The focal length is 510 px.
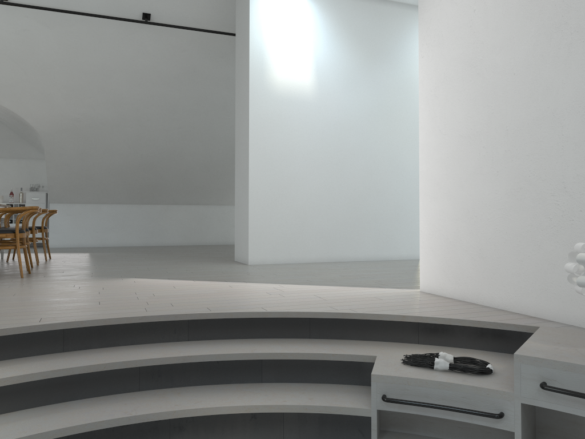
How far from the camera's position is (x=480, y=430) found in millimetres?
2509

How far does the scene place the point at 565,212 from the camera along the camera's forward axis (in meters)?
2.93

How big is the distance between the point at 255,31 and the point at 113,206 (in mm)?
5778

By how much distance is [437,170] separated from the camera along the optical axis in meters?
4.03

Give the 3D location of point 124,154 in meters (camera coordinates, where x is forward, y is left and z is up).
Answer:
(9.74, 3.24, 0.96)

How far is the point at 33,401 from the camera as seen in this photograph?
2537mm

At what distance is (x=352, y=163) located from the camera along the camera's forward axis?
7.20 m

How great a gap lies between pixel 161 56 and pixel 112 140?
2114mm

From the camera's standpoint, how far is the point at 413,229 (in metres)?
7.55

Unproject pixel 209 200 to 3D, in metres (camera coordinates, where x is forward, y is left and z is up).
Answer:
(11.44, 1.87, 0.09)

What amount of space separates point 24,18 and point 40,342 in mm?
6024

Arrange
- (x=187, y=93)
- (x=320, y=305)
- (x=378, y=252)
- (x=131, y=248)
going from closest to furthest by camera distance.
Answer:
(x=320, y=305) → (x=378, y=252) → (x=187, y=93) → (x=131, y=248)

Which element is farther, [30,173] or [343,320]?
[30,173]

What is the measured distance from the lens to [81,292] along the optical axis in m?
4.13

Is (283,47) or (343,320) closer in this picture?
(343,320)

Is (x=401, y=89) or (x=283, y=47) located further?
(x=401, y=89)

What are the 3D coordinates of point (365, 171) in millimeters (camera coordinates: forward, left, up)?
(7273, -1046, 475)

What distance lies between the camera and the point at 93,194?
10.4 metres

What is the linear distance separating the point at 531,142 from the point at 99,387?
290 cm

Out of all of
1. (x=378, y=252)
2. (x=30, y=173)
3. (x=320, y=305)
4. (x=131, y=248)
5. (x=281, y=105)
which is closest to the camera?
(x=320, y=305)

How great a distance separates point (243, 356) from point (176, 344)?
0.47m

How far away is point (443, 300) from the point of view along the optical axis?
12.3 feet

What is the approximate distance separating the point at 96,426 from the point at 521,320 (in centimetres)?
238
